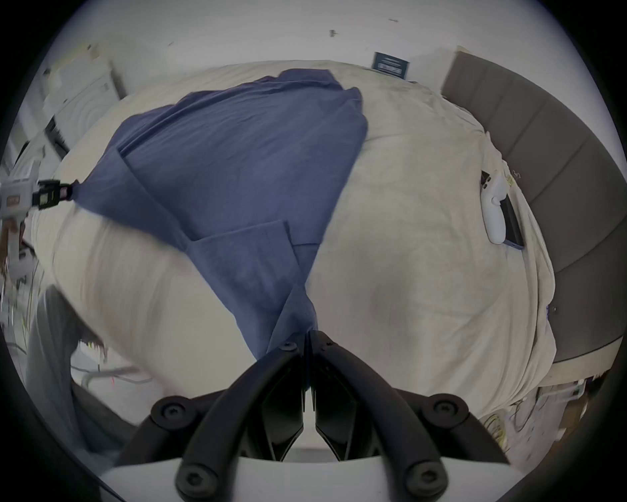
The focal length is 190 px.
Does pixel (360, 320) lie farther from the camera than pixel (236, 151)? No
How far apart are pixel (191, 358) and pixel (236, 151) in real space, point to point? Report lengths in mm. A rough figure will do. Roughly 262 mm
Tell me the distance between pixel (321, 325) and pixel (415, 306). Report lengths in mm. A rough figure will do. Roughly 93 mm
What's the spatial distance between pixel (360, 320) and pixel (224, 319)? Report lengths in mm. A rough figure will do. Roughly 122 mm
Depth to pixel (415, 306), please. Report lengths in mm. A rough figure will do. Roughly 162 mm
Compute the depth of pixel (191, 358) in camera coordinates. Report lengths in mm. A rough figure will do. Roughly 136 mm
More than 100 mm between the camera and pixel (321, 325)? Yes
